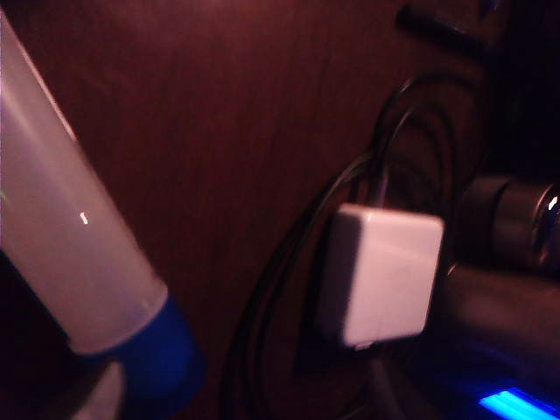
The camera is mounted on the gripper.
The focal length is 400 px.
How much further from the camera does the spot at (x=186, y=192) appear to be than the spot at (x=85, y=195) in inches? about 2 inches
So how far away from us is the spot at (x=243, y=248) in this picture in inches? about 8 inches
quick check: the spot at (x=211, y=45) or the spot at (x=489, y=350) closer to cam? the spot at (x=211, y=45)
Tell me the distance between the camera and the spot at (x=285, y=94). Report lengths in inches. about 8 inches
